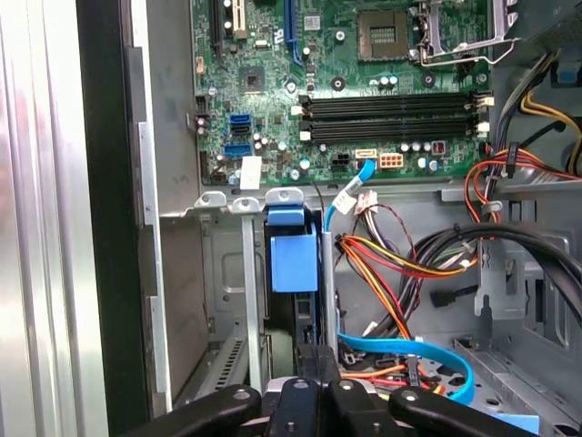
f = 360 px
Depth reading at the surface at (88, 157)?
A) 1.6 in B) 0.9 in C) 3.1 in D) 6.0 in
-> D
Tell me how much more distant the surface at (367, 96) is than the surface at (205, 421).
A) 4.7 in B) 8.1 in C) 23.8 in D) 13.9 in
-> B
From where this photo was taken, how far away is the surface at (152, 51)?
A) 18.0 in B) 9.0 in
-> B
Does the surface at (112, 328) appear deeper in the image than the surface at (322, 276)?
A) No B) Yes
-> A
Along the viewing direction, how far away is the surface at (171, 228)?
A) 20.3 in B) 9.7 in C) 4.6 in D) 2.2 in
-> B
need distance the surface at (367, 96) to the surface at (152, 51)
A) 13.9 in B) 6.6 in C) 3.2 in
-> B
